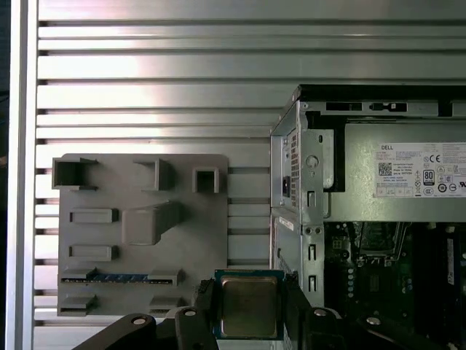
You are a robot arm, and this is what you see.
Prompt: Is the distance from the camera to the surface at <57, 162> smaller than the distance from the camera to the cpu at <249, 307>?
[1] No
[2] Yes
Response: [1]

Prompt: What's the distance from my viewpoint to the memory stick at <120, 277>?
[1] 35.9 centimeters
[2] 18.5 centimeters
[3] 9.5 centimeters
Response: [1]

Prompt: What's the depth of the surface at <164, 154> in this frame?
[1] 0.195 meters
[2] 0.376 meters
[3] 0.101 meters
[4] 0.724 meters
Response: [2]

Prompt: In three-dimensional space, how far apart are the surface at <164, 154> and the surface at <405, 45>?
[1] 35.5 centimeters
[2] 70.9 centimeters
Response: [1]

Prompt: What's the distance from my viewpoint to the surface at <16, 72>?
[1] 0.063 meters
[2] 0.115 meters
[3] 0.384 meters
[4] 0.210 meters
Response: [3]

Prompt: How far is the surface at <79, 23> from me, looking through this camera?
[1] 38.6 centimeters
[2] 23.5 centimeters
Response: [1]

